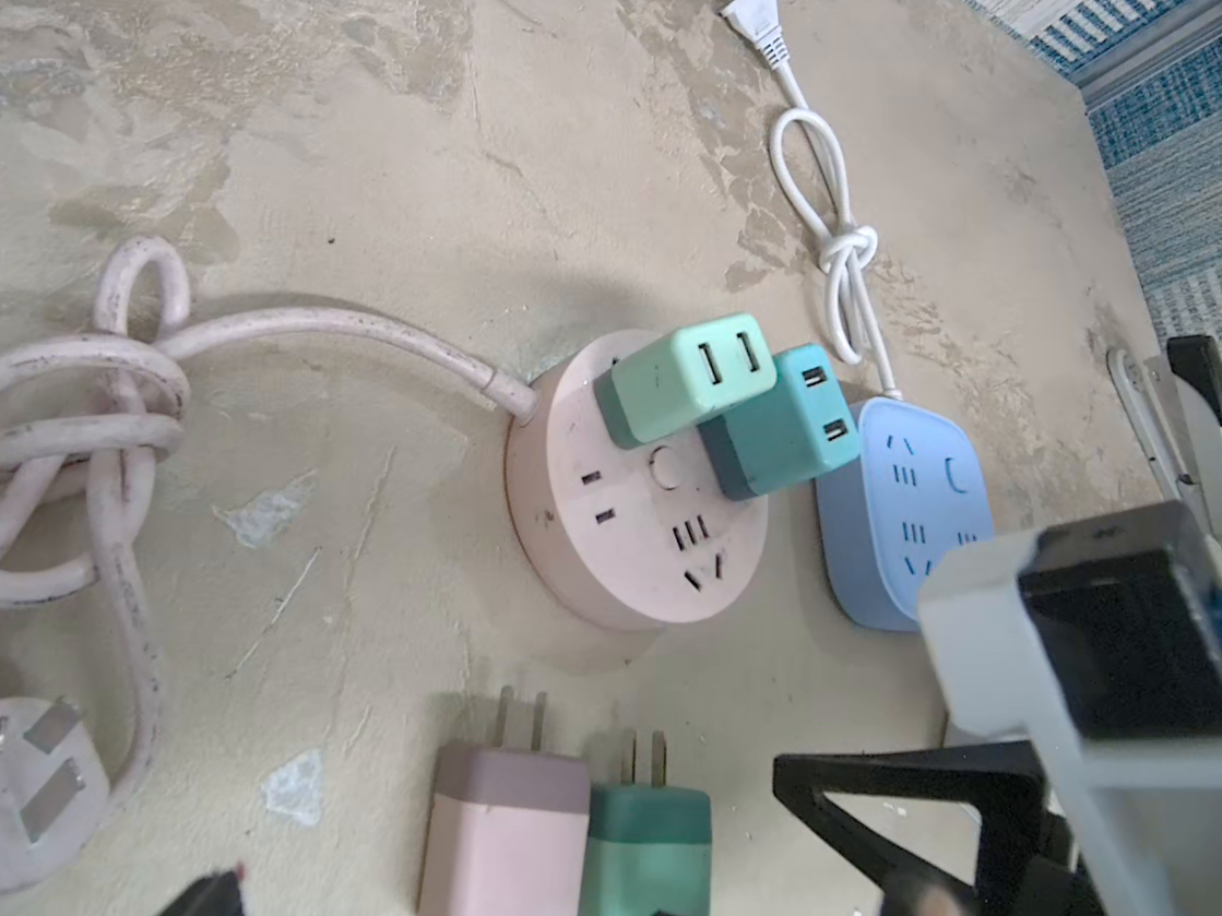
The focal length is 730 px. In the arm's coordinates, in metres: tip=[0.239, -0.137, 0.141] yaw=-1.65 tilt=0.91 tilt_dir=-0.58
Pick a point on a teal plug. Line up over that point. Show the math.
Teal plug: pixel (781, 439)
Spot straight below the gripper: (301, 745)
Error right in the image: about 0.137 m
Error up in the image: about 0.087 m
Image right, in the arm's axes = (cos(yaw), sin(yaw)) = (cos(-1.65), sin(-1.65)) = (-0.079, -0.997)
Image up, in the arm's axes = (-sin(yaw), cos(yaw)) = (0.997, -0.079)
Move = error right * image right + error up * image up = 0.137 * (-0.079, -0.997) + 0.087 * (0.997, -0.079) = (0.076, -0.143) m
New position = tip + move = (0.239, -0.137) + (0.076, -0.143) = (0.315, -0.280) m
Distance to move = sqrt(0.076^2 + (-0.143)^2) = 0.162 m
Lined up before the move (within 0.02 m)? 0.162 >= 0.02, so no
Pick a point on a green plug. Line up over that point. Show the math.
Green plug: pixel (650, 825)
Spot straight below the gripper: (301, 745)
Error right in the image: about 0.098 m
Error up in the image: about -0.024 m
Image right, in the arm's axes = (cos(yaw), sin(yaw)) = (cos(-1.65), sin(-1.65)) = (-0.079, -0.997)
Image up, in the arm's axes = (-sin(yaw), cos(yaw)) = (0.997, -0.079)
Move = error right * image right + error up * image up = 0.098 * (-0.079, -0.997) + (-0.024) * (0.997, -0.079) = (-0.032, -0.096) m
New position = tip + move = (0.239, -0.137) + (-0.032, -0.096) = (0.207, -0.233) m
Distance to move = sqrt((-0.032)^2 + (-0.096)^2) = 0.101 m
Lined up before the move (within 0.02 m)? 0.101 >= 0.02, so no
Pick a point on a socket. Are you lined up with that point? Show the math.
Socket: pixel (642, 548)
Spot straight below the gripper: (301, 745)
Error right in the image: about 0.101 m
Error up in the image: about 0.054 m
Image right, in the arm's axes = (cos(yaw), sin(yaw)) = (cos(-1.65), sin(-1.65)) = (-0.079, -0.997)
Image up, in the arm's axes = (-sin(yaw), cos(yaw)) = (0.997, -0.079)
Move = error right * image right + error up * image up = 0.101 * (-0.079, -0.997) + 0.054 * (0.997, -0.079) = (0.046, -0.105) m
New position = tip + move = (0.239, -0.137) + (0.046, -0.105) = (0.285, -0.242) m
Distance to move = sqrt(0.046^2 + (-0.105)^2) = 0.115 m
Lined up (within 0.02 m)? 0.115 >= 0.02, so no
